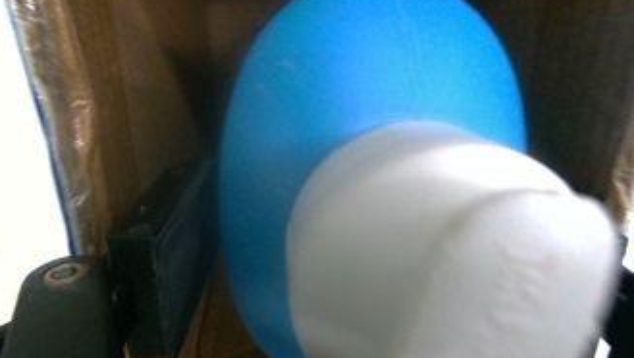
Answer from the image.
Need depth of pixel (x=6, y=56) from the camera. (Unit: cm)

21.6cm

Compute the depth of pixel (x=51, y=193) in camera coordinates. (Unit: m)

0.245m

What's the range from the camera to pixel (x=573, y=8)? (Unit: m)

0.085m

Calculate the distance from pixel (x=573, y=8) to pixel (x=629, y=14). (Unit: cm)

1.5cm

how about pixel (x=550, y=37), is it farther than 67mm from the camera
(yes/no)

Yes

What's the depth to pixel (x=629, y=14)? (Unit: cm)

7.1cm

